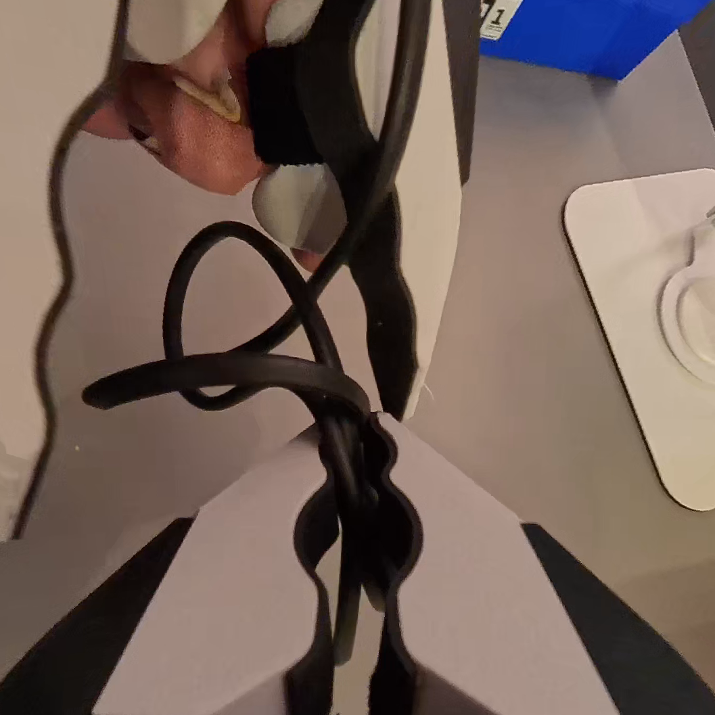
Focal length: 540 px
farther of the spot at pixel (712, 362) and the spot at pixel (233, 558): spot at pixel (712, 362)
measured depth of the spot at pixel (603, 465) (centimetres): 32.6
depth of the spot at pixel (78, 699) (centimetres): 5.8
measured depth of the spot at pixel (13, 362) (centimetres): 7.5
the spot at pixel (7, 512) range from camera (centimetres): 8.0
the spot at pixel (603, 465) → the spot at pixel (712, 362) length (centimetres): 11.1
